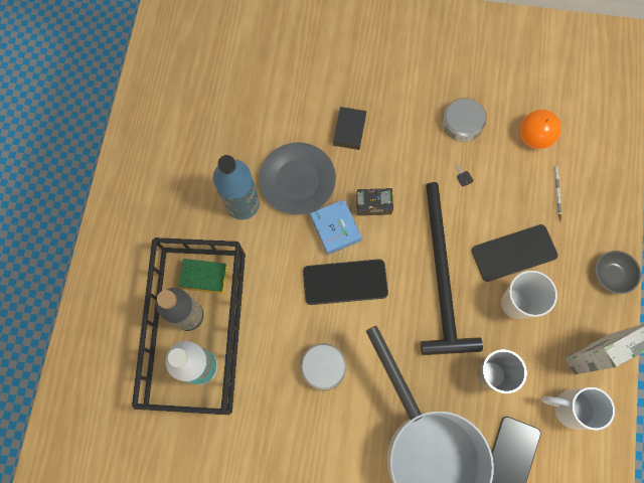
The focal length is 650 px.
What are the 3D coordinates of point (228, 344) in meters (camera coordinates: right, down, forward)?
(-0.166, 0.184, 1.153)

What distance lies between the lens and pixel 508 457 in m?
1.172

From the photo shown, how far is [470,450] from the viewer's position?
1.180 meters

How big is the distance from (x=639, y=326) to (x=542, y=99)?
1.699ft

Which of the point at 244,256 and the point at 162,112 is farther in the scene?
the point at 162,112

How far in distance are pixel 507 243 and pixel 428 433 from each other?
0.394 meters

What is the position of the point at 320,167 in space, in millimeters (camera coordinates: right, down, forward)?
(-4, -150, 1321)

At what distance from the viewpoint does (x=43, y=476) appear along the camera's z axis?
3.859ft

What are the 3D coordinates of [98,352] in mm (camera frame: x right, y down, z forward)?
(-431, 214, 1235)

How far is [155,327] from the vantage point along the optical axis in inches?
48.64

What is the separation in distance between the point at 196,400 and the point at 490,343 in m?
0.562

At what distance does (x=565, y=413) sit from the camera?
115.2cm

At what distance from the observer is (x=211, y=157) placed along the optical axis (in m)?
1.339

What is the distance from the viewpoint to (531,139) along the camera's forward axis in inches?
50.70

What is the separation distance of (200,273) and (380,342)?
375mm

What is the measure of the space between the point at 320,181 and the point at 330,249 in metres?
0.150

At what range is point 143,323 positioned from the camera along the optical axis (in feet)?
3.819

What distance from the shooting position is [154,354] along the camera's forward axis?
122.6 cm

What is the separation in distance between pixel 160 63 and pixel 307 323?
64.9 centimetres
